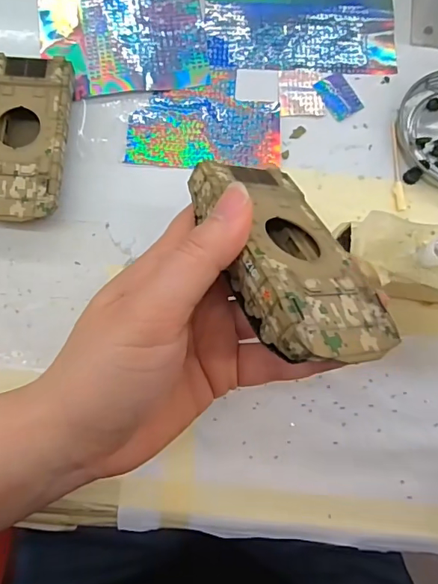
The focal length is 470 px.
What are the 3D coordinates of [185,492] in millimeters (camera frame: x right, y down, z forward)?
(-18, 102, 242)

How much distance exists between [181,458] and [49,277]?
122 millimetres

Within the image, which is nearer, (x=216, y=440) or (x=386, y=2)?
(x=216, y=440)

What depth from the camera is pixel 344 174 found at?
286 mm

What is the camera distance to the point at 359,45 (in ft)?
1.00

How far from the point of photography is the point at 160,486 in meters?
0.24

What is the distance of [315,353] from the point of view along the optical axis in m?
0.15

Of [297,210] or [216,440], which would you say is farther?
[216,440]

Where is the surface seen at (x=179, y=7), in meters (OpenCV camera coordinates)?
(-0.026, -0.185, 0.295)

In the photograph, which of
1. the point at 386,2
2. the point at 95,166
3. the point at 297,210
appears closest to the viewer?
the point at 297,210

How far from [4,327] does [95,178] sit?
0.328ft

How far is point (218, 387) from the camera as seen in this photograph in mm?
207

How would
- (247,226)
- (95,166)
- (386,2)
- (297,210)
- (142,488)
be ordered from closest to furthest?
(247,226)
(297,210)
(142,488)
(95,166)
(386,2)

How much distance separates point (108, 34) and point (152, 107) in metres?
0.06

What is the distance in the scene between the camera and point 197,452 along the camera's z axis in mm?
247

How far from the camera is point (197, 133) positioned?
282mm

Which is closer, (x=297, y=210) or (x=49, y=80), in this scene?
(x=297, y=210)

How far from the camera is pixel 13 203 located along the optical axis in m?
0.24

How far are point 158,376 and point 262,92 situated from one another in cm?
20.6

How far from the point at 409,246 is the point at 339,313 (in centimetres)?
10.0

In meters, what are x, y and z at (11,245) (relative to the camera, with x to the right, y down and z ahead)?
(-0.121, -0.027, 0.261)

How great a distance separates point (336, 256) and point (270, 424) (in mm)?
108

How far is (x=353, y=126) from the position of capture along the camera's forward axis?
0.29m
